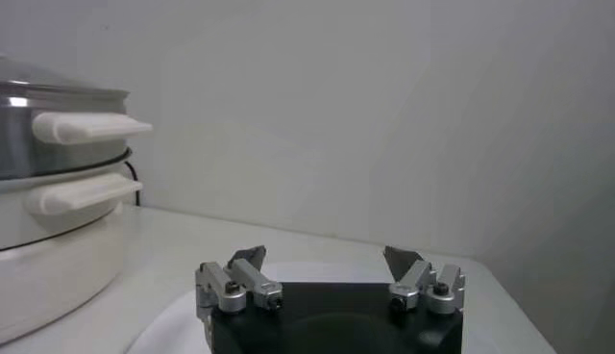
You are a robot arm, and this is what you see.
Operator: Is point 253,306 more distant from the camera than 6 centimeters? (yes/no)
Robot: Yes
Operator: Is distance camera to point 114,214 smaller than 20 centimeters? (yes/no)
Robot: No
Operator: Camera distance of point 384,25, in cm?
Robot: 48.5 centimeters
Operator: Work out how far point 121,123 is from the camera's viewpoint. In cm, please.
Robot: 28.8 centimeters
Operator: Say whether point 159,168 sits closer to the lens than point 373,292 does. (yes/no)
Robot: No
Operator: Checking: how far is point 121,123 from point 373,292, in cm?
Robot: 26.3 centimeters
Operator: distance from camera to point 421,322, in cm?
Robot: 13.8 centimeters
